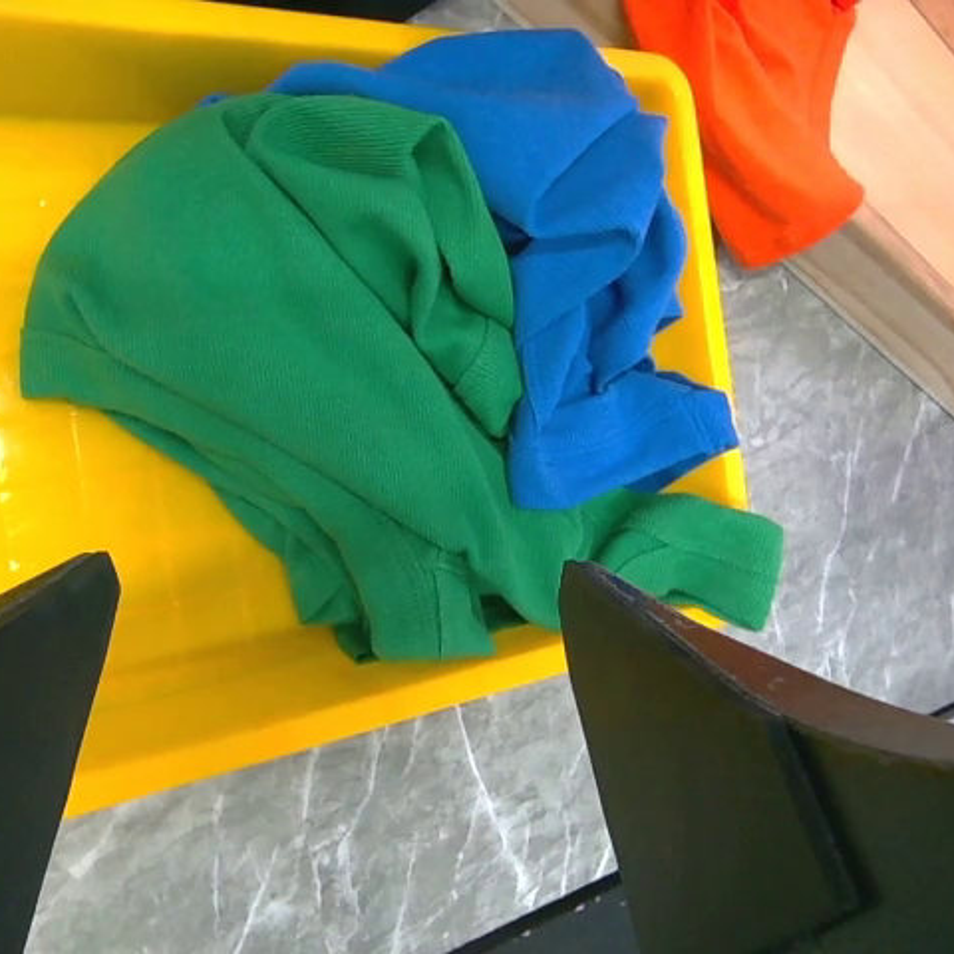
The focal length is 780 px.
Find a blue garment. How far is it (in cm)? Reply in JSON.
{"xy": [561, 144], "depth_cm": 26.0}
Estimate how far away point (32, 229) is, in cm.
28.1
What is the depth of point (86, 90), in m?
0.270
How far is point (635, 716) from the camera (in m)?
0.108
